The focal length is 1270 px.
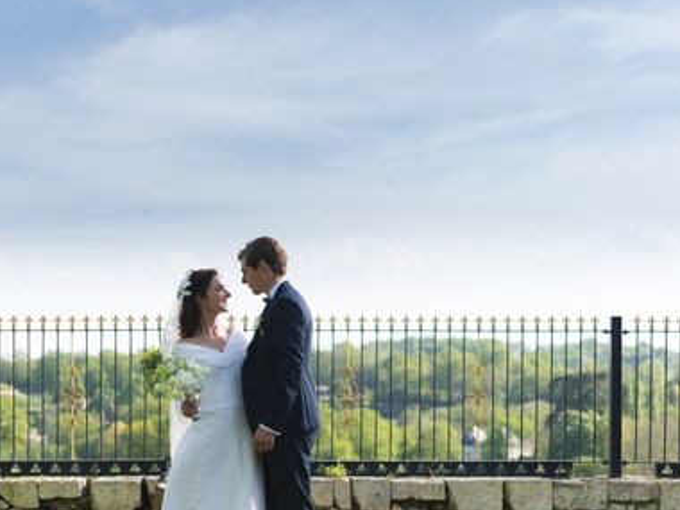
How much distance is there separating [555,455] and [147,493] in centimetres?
408

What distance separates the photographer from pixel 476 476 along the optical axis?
12472 millimetres

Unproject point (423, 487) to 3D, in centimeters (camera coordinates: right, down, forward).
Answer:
(81, 228, 1229)

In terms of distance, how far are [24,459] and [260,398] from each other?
6233mm

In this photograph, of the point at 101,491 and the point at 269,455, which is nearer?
the point at 269,455

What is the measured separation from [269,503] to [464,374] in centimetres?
562

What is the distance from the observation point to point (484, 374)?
1307cm

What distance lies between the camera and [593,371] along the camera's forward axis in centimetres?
1299

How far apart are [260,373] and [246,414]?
0.31m

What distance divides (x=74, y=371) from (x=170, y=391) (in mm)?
6049

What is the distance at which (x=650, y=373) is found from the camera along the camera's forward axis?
12.5 metres

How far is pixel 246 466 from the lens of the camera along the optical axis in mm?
7524

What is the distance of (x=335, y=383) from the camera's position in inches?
510

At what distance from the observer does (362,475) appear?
495 inches

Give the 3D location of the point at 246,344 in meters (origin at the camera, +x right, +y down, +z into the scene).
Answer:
(-0.57, 0.54, 7.71)

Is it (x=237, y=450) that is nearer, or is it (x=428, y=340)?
(x=237, y=450)

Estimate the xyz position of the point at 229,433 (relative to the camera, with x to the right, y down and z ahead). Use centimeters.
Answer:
(-65, 107, 754)

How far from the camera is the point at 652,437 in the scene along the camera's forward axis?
1267 cm

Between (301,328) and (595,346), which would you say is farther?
(595,346)

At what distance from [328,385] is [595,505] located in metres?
2.95

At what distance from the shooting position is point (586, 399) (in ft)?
44.8
